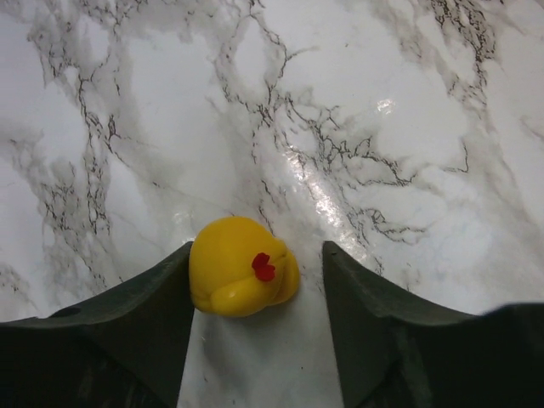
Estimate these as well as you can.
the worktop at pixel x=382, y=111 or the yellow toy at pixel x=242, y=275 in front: the yellow toy
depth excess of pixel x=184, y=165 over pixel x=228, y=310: 76 millimetres
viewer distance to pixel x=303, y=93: 181 millimetres
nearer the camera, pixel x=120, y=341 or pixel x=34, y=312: pixel x=120, y=341
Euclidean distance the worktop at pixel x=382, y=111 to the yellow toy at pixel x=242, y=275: 115 millimetres
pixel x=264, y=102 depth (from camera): 183 millimetres
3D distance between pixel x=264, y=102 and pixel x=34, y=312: 167 millimetres
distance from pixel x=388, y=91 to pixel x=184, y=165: 115 millimetres
